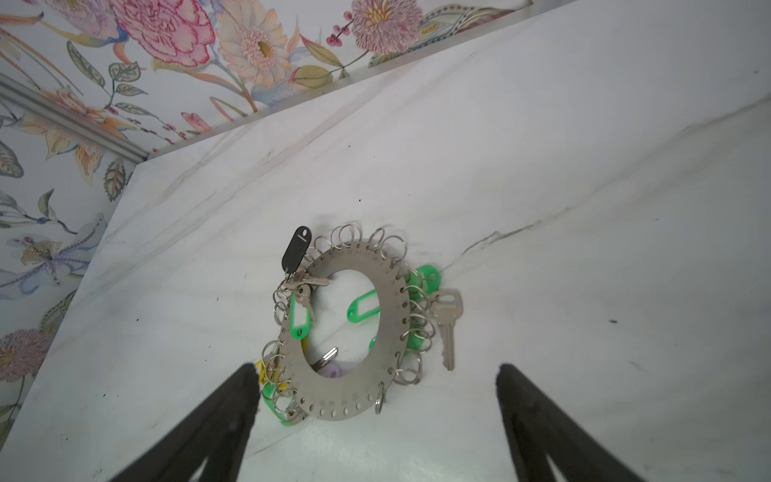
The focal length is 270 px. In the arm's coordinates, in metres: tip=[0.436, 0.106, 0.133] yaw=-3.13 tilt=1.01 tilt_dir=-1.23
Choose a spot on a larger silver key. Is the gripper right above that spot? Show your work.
Larger silver key: pixel (445, 300)
Where the gripper would land: (451, 375)
Gap right in the picture ≈ 0.003 m
Gap up in the picture ≈ 0.050 m
Picture right, in the arm's axes = (cos(yaw), sin(yaw)) = (cos(-3.13), sin(-3.13)) = (-1.000, -0.012)
Picture up, in the arm's axes = (-sin(yaw), cos(yaw)) = (0.012, -1.000)
Move = gap right × picture right + gap up × picture up = 0.003 × (-1.000, -0.012) + 0.050 × (0.012, -1.000) = (-0.002, -0.050) m
Goal = tip + move = (0.436, 0.106) + (-0.002, -0.050) = (0.434, 0.056) m
Distance to move = √((-0.002)² + (-0.050)²) = 0.050 m
Lined up (within 0.02 m)? 0.050 ≥ 0.02, so no
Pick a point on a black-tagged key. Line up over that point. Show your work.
Black-tagged key: pixel (301, 239)
Where the gripper would land: (451, 375)
Gap right in the picture ≈ -0.131 m
Gap up in the picture ≈ 0.117 m
Picture right, in the arm's axes = (cos(yaw), sin(yaw)) = (cos(-3.13), sin(-3.13)) = (-1.000, -0.012)
Picture up, in the arm's axes = (-sin(yaw), cos(yaw)) = (0.012, -1.000)
Move = gap right × picture right + gap up × picture up = -0.131 × (-1.000, -0.012) + 0.117 × (0.012, -1.000) = (0.132, -0.115) m
Goal = tip + move = (0.436, 0.106) + (0.132, -0.115) = (0.568, -0.009) m
Distance to move = √(0.132² + (-0.115)²) = 0.175 m
Already lined up (within 0.02 m)? 0.175 ≥ 0.02, so no
